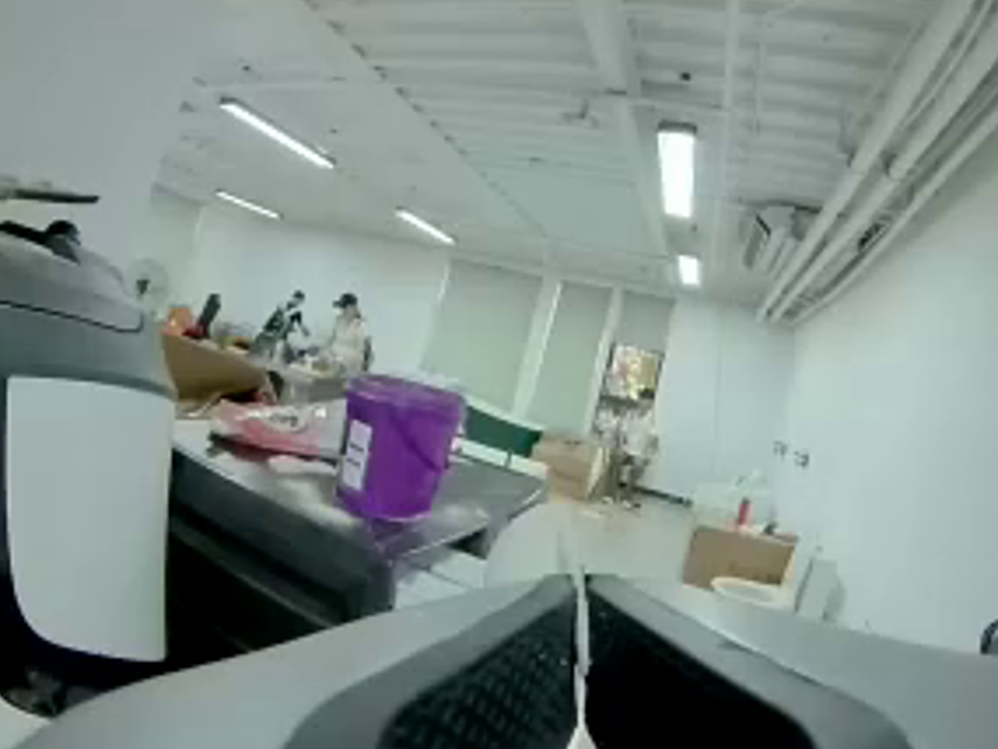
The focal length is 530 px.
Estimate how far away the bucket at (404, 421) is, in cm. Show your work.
Physical span ≈ 12.9 cm
Edge pixels: (349, 444), (449, 456)
Span in the image = √((449 − 349)² + (456 − 444)²) = 101 px
Distance from the camera = focal length × physical span / span in the image = 530 × 12.9 / 101 = 67.7 cm
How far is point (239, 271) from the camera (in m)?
4.904
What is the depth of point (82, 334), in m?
0.298
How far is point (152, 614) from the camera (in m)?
0.373
